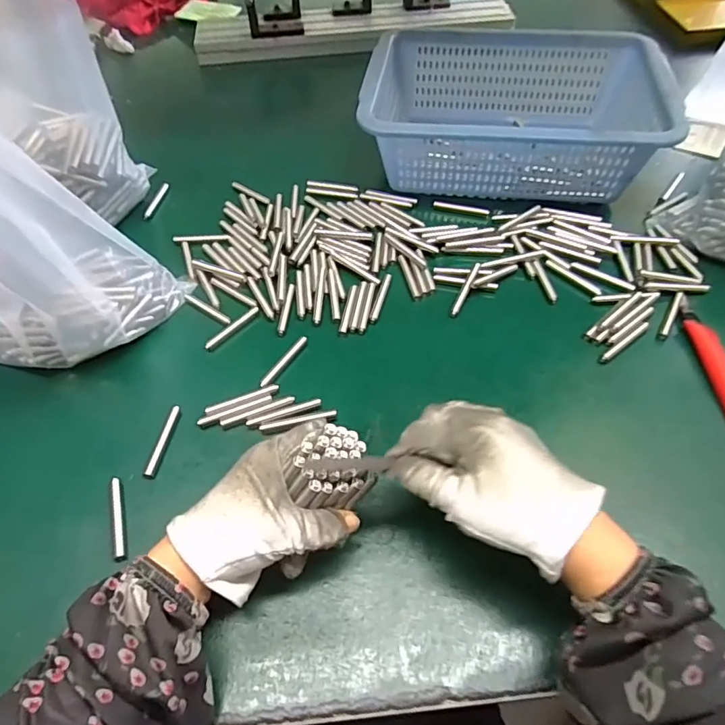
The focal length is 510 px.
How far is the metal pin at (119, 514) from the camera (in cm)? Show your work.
Opposite edges: (115, 477), (120, 562)
Actual size ≈ 5.7 cm
Size in pixels = √((120 − 115)² + (562 − 477)²) = 85 px
Depth = focal length × actual size ÷ size in pixels = 510 × 5.7 ÷ 85 = 34.2 cm
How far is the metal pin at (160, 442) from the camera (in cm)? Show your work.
Opposite edges: (178, 405), (147, 478)
Actual size ≈ 5.9 cm
Size in pixels = √((178 − 147)² + (478 − 405)²) = 79 px
Depth = focal length × actual size ÷ size in pixels = 510 × 5.9 ÷ 79 = 38.1 cm
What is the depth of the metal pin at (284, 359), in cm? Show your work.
Opposite edges: (305, 336), (261, 388)
Actual size ≈ 5.6 cm
Size in pixels = √((305 − 261)² + (388 − 336)²) = 68 px
Depth = focal length × actual size ÷ size in pixels = 510 × 5.6 ÷ 68 = 42.0 cm
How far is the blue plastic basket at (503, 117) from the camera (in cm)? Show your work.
Opposite edges: (356, 119), (688, 123)
Actual size ≈ 37.2 cm
Size in pixels = √((688 − 356)² + (123 − 119)²) = 332 px
Depth = focal length × actual size ÷ size in pixels = 510 × 37.2 ÷ 332 = 57.1 cm
